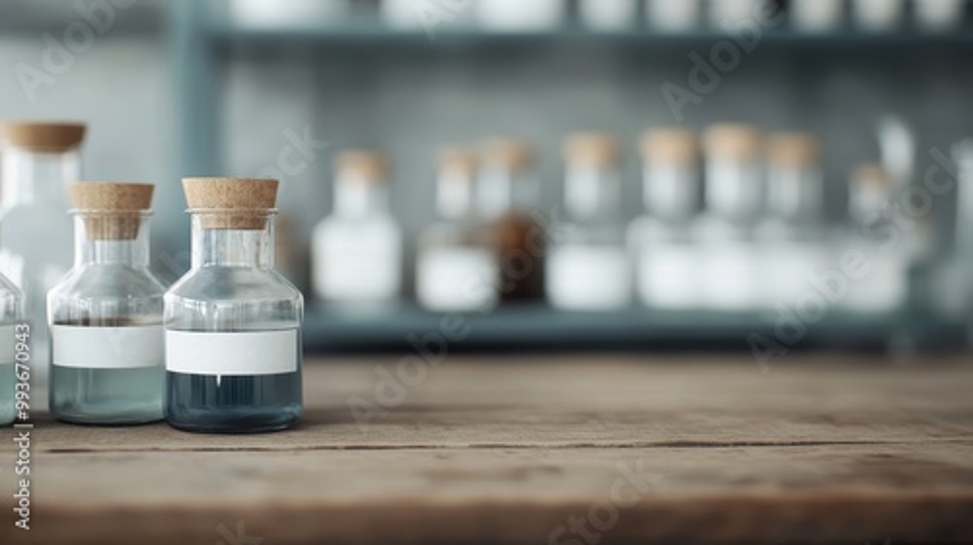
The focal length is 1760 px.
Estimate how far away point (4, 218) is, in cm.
101.9
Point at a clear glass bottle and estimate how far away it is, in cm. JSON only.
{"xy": [232, 318], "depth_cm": 90.8}
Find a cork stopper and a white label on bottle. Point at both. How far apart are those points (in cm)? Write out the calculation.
Cork stopper: pixel (230, 201), depth ≈ 91.9 cm
White label on bottle: pixel (232, 353), depth ≈ 90.1 cm
Offset in the image plane ≈ 7.9 cm
Depth offset = 91.9 - 90.1 = 1.8 cm
Distance = √(offset in the image plane² + depth offset²) = √(7.9² + 1.8²) = 8.1 cm
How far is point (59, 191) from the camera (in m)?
1.029
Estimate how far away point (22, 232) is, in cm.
102.1
